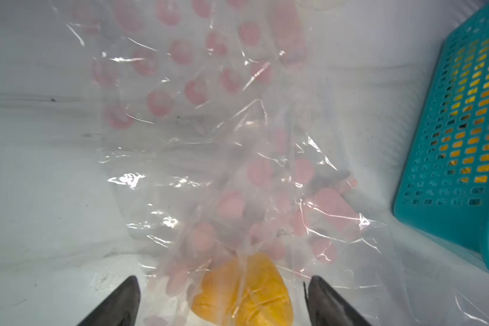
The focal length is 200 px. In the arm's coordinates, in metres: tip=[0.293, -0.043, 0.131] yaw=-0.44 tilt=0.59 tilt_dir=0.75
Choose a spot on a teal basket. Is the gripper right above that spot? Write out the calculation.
Teal basket: at (455, 187)
Spot straight below the gripper: (201, 235)
Error right in the image ≈ 0.249 m
Error up in the image ≈ 0.046 m
Image right, in the arm's axes = (cos(yaw), sin(yaw)) = (cos(-0.44), sin(-0.44)) = (0.905, -0.426)
Image up, in the arm's axes = (-sin(yaw), cos(yaw)) = (0.426, 0.905)
Move = error right × image right + error up × image up = 0.249 × (0.905, -0.426) + 0.046 × (0.426, 0.905) = (0.245, -0.064) m
Goal = tip + move = (0.293, -0.043) + (0.245, -0.064) = (0.538, -0.107) m
Distance to move = √(0.245² + (-0.064)²) = 0.253 m
Lined up (within 0.02 m)? 0.253 ≥ 0.02, so no
